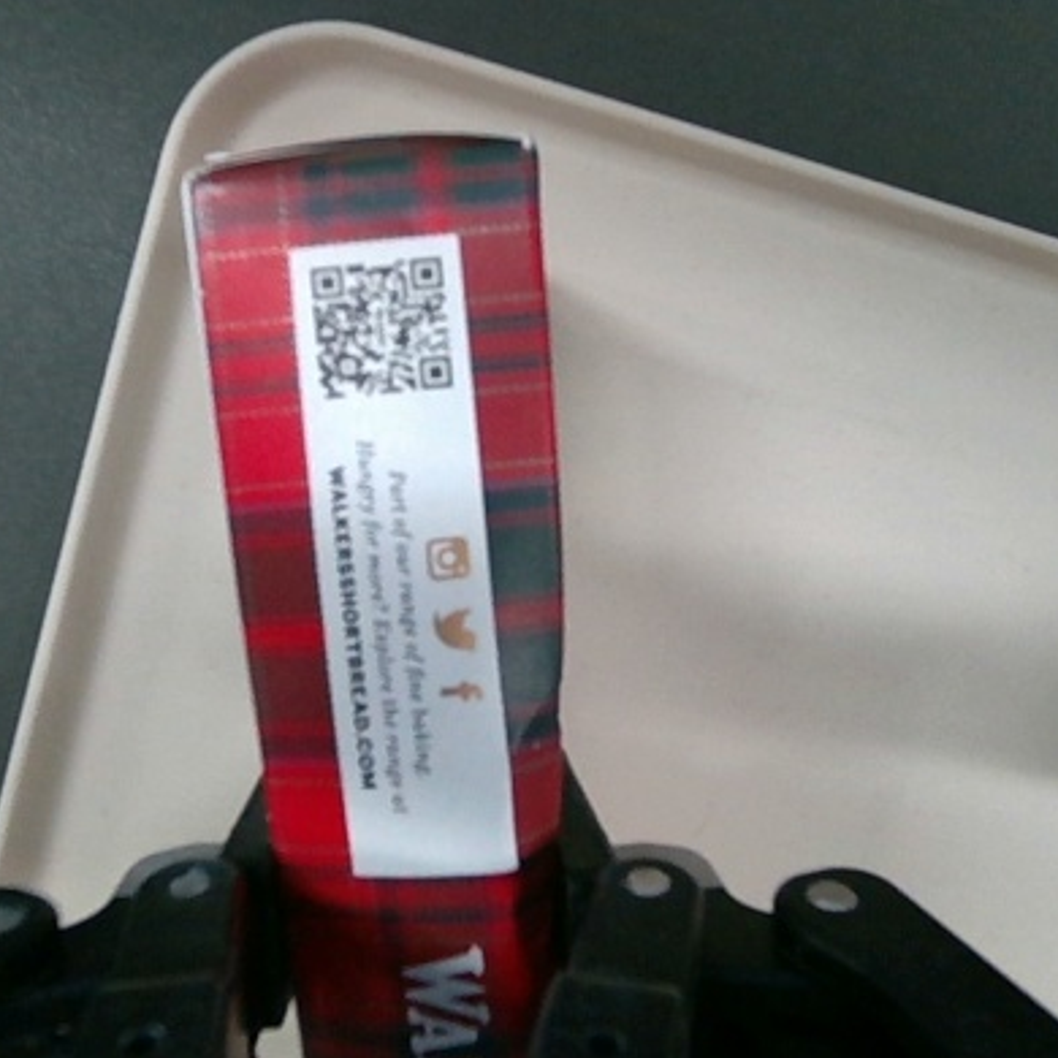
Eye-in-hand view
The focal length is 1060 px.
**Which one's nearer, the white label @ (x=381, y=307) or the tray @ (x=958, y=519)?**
the white label

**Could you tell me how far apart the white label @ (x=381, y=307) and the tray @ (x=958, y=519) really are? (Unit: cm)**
18.1 cm

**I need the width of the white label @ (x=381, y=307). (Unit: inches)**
0.7 in

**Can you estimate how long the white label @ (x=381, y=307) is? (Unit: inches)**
2.8 in

